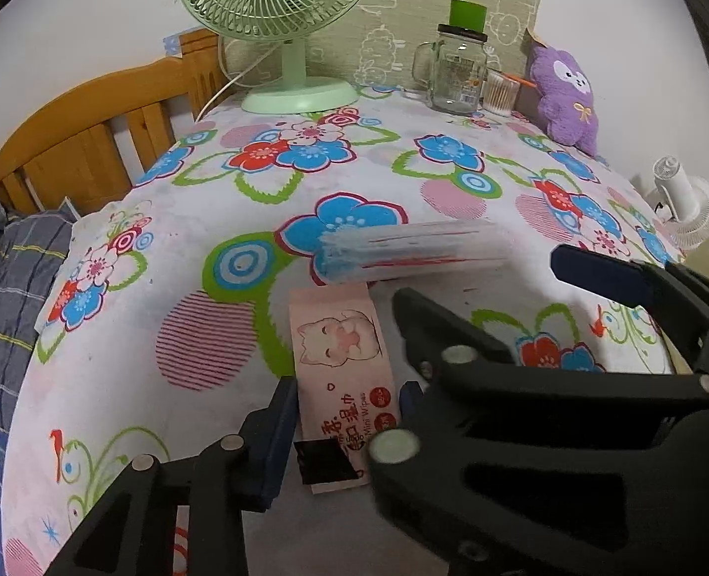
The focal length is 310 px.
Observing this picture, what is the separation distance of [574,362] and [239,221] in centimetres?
22.7

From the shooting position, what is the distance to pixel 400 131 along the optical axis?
312 millimetres

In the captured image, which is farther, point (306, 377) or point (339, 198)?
point (339, 198)

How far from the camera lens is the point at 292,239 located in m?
0.185

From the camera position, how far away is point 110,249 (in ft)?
0.578

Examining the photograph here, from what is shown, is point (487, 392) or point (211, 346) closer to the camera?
point (487, 392)

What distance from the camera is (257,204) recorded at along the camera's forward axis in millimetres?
209

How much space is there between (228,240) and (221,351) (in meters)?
0.079

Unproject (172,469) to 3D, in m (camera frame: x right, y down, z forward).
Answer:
(-0.051, 0.050, 0.063)

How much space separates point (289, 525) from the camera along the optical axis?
87 millimetres

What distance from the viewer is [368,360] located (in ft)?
0.408

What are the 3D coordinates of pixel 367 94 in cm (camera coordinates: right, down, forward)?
(2.2, -31.1, 42.2)

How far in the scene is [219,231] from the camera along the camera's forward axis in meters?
0.189

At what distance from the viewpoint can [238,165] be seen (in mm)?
249

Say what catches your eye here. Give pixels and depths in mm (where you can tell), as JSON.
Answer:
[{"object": "wooden headboard", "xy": [85, 144]}, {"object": "pink wipes pack", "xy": [339, 353], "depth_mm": 125}, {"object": "green fan", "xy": [289, 35]}, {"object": "green lid", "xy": [467, 17]}, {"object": "flowered tablecloth", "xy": [224, 338], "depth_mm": 138}]

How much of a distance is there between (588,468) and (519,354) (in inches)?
4.71

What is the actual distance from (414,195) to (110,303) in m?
0.225

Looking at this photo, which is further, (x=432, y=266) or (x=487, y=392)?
(x=432, y=266)
